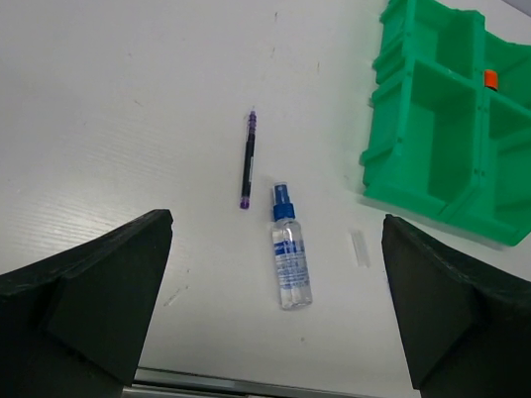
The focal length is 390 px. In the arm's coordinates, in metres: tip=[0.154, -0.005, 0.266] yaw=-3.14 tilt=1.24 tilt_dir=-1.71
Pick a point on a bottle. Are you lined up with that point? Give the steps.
Bottle: pixel (290, 257)
Going straight down, the gripper lands at: (177, 274)
Gap right in the picture ~ 0.110 m
Gap up in the picture ~ 0.021 m
Picture right, in the arm's axes = (cos(yaw), sin(yaw)) = (cos(-3.14), sin(-3.14)) = (-1.000, -0.002)
Picture up, in the arm's axes = (-sin(yaw), cos(yaw)) = (0.002, -1.000)
Move = gap right * picture right + gap up * picture up = 0.110 * (-1.000, -0.002) + 0.021 * (0.002, -1.000) = (-0.110, -0.021) m
New position = tip + move = (0.154, -0.005) + (-0.110, -0.021) = (0.044, -0.026) m
Length of the move = sqrt((-0.110)**2 + (-0.021)**2) = 0.112 m
Lined up (within 0.02 m)? 0.112 >= 0.02, so no
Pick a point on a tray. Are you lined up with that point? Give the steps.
Tray: pixel (439, 149)
Going straight down, the gripper lands at: (177, 274)
Gap right in the picture ~ 0.327 m
Gap up in the picture ~ 0.179 m
Picture right, in the arm's axes = (cos(yaw), sin(yaw)) = (cos(-3.14), sin(-3.14)) = (-1.000, -0.002)
Picture up, in the arm's axes = (-sin(yaw), cos(yaw)) = (0.002, -1.000)
Move = gap right * picture right + gap up * picture up = 0.327 * (-1.000, -0.002) + 0.179 * (0.002, -1.000) = (-0.327, -0.180) m
New position = tip + move = (0.154, -0.005) + (-0.327, -0.180) = (-0.173, -0.185) m
Length of the move = sqrt((-0.327)**2 + (-0.180)**2) = 0.373 m
Lined up (within 0.02 m)? 0.373 >= 0.02, so no
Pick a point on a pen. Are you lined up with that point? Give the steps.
Pen: pixel (248, 160)
Going straight down, the gripper lands at: (177, 274)
Gap right in the picture ~ 0.062 m
Gap up in the picture ~ 0.125 m
Picture right, in the arm's axes = (cos(yaw), sin(yaw)) = (cos(-3.14), sin(-3.14)) = (-1.000, -0.002)
Picture up, in the arm's axes = (-sin(yaw), cos(yaw)) = (0.002, -1.000)
Move = gap right * picture right + gap up * picture up = 0.062 * (-1.000, -0.002) + 0.125 * (0.002, -1.000) = (-0.062, -0.125) m
New position = tip + move = (0.154, -0.005) + (-0.062, -0.125) = (0.092, -0.130) m
Length of the move = sqrt((-0.062)**2 + (-0.125)**2) = 0.140 m
Lined up (within 0.02 m)? 0.140 >= 0.02, so no
